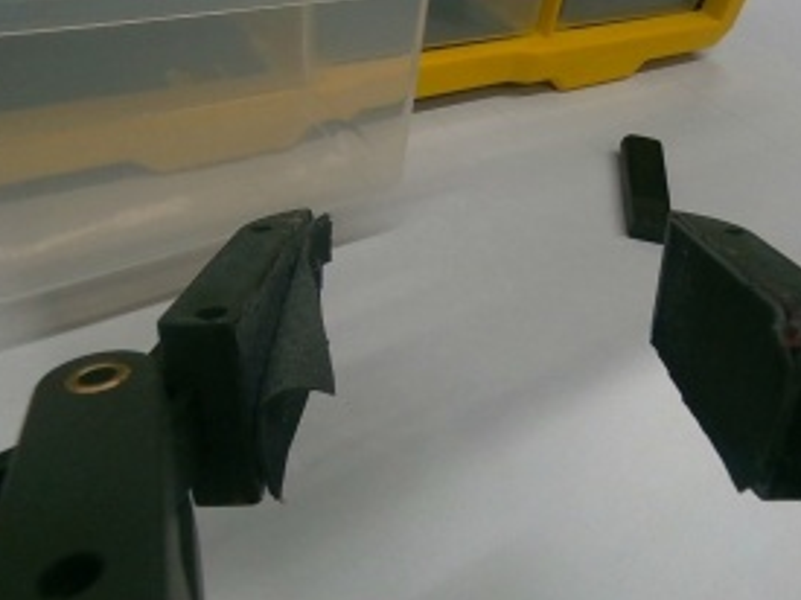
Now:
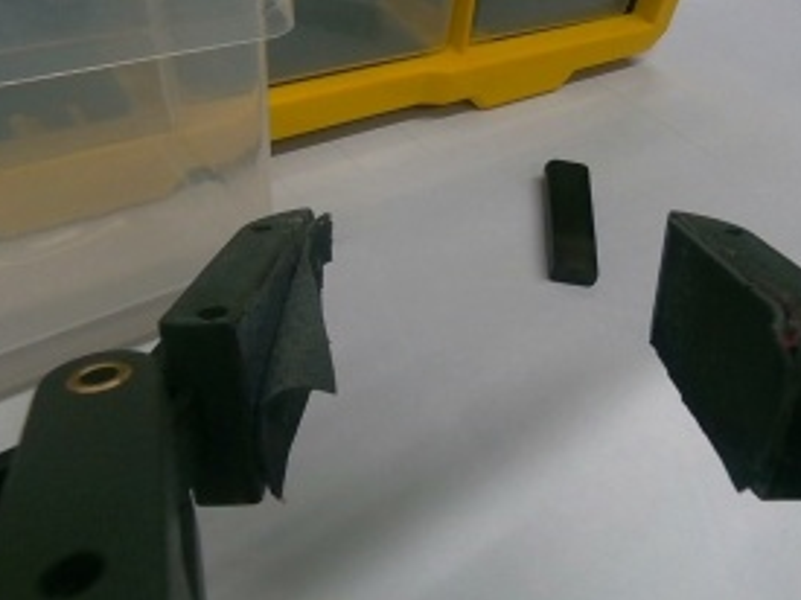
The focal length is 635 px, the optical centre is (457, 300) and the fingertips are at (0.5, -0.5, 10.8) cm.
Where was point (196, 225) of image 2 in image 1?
[329, 171]
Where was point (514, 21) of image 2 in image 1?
[593, 13]
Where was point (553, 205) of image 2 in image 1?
[630, 174]
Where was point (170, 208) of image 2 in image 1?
[305, 155]
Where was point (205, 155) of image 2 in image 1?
[341, 109]
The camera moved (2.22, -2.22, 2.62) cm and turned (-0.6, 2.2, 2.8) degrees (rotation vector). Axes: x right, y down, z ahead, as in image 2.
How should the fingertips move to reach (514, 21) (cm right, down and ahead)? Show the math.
Match in image 1: (593, 13)
Lens distortion: small
With the camera's turn undone = (593, 13) rotated by (0.6, -2.2, -2.8) degrees = (554, 1)
Shift in x = 554 - 514 = 40 px
Pixels from centre = 554 - 457 = 97 px
Depth = (focal length × move right - pixels from centre × move ahead) / shift = (635 × 2.22 - 97 × 2.62) / 40 = (1409.7 - 254.14) / 40 = 1155.56 / 40 = 28.9 cm
Right of the camera = (x - centre x) × depth / focal length = (514 - 457) × 28.9 / 635 = 2.6 cm
Down from the camera = (y - centre y) × depth / focal length = (21 - 300) × 28.9 / 635 = -12.7 cm
From the fingertips = (right, down, depth) - fingertips = (2.6, -12.7, 28.9) - (0.5, -0.5, 10.8) = (2.1, -12.2, 18.1) cm
Would the fingertips close on that exact spot? no
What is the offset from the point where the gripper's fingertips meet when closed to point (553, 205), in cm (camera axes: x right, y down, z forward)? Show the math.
Match in image 1: (630, 174)
Lens distortion: small
With the camera's turn undone = (630, 174) rotated by (0.6, -2.2, -2.8) degrees = (598, 161)
Shift in x = 598 - 553 = 45 px
Pixels from centre = 598 - 457 = 141 px
Depth = (focal length × move right - pixels from centre × move ahead) / shift = (635 × 2.22 - 141 × 2.62) / 45 = (1409.7 - 369.42) / 45 = 1040.28 / 45 = 23.1 cm
Right of the camera = (x - centre x) × depth / focal length = (553 - 457) × 23.1 / 635 = 3.5 cm
Down from the camera = (y - centre y) × depth / focal length = (205 - 300) × 23.1 / 635 = -3.5 cm
From the fingertips = (right, down, depth) - fingertips = (3.5, -3.5, 23.1) - (0.5, -0.5, 10.8) = (3.0, -3.0, 12.3) cm
Would the fingertips close on that exact spot? no
